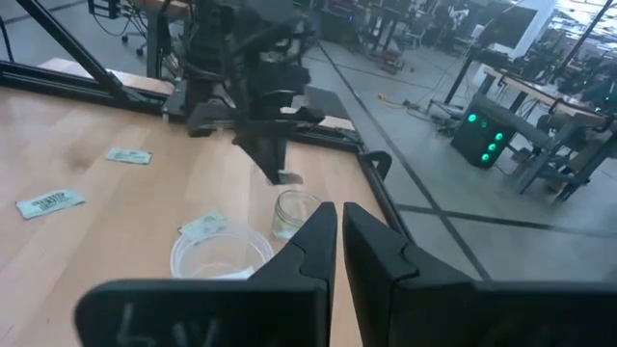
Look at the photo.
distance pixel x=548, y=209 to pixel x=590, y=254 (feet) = 1.7
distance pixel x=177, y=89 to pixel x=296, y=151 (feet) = 1.0
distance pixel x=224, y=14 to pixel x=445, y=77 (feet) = 14.5
